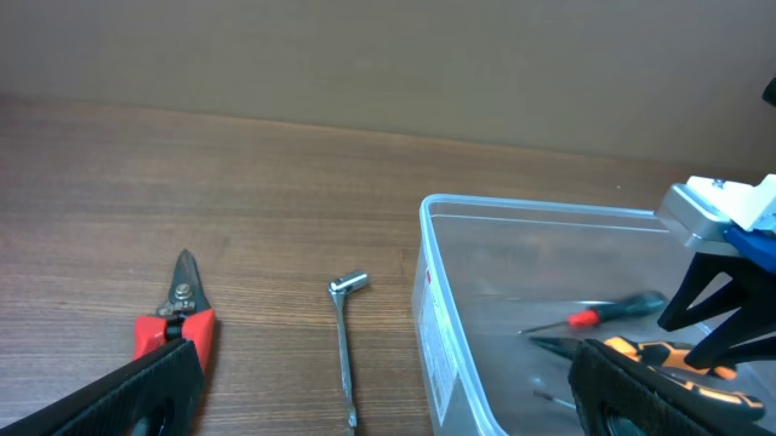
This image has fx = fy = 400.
**Question:** Along the gripper's forward direction, how far do the fingertips have left to the orange-and-black pliers near column 184, row 319?
(1) 14.4 cm
(2) 21.6 cm
(3) 32.3 cm
**Answer:** 1

**Question:** From the fingertips, how far forward (along the gripper axis) is the screwdriver near column 643, row 303?
(1) 14.9 cm
(2) 22.2 cm
**Answer:** 2

**Question:** How far is the orange-and-black pliers near column 184, row 319 displaced sideways from the gripper fingers?
(1) 14.2 cm to the left
(2) 14.2 cm to the right
**Answer:** 1

**Question:** How far across, left or right, is the screwdriver near column 643, row 303 from the jaws?
(1) 23.7 cm to the right
(2) 23.7 cm to the left
**Answer:** 1

**Question:** Does the wrench lie on the left-hand or right-hand side of the gripper?
(1) right
(2) left
**Answer:** 2

**Question:** What is the forward (approach-axis) distance from the jaw tips to the wrench?
(1) 1.9 cm
(2) 20.1 cm
(3) 9.2 cm
(4) 4.2 cm
**Answer:** 2

